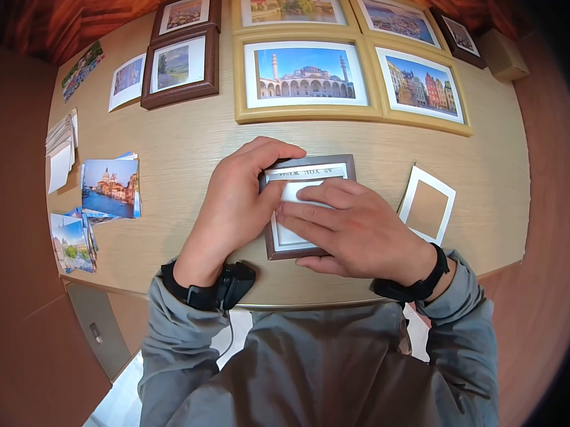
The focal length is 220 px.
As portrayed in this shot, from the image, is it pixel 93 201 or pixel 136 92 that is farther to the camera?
pixel 93 201

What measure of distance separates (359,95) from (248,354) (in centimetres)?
41.1

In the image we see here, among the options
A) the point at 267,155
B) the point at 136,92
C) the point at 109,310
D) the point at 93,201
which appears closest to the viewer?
the point at 267,155

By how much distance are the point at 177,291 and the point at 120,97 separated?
32.4 centimetres

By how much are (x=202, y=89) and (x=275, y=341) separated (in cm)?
36.8

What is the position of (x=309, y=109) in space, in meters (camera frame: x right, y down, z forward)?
(0.034, -0.132, 0.256)

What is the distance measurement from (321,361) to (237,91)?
0.364 meters

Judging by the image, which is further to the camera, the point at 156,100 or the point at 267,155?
the point at 156,100

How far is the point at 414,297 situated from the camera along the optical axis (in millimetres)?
233

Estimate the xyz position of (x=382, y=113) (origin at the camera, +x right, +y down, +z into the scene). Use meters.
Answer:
(0.135, -0.133, 0.253)

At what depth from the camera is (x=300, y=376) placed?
0.705 feet

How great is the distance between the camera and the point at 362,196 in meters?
0.227

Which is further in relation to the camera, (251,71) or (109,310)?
(109,310)

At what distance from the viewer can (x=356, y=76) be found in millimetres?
259

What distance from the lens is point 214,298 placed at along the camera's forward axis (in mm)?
251

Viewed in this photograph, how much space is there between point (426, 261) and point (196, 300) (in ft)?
0.892

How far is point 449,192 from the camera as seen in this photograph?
0.910 feet

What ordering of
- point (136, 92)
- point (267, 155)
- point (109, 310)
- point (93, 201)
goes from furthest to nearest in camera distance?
point (109, 310) → point (93, 201) → point (136, 92) → point (267, 155)

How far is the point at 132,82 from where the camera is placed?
0.799 ft

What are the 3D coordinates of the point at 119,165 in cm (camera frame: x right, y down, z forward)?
(-26.1, -8.0, 27.2)

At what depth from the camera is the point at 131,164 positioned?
272 mm

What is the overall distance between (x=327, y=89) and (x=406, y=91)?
129 millimetres

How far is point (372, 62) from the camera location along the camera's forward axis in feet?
0.794
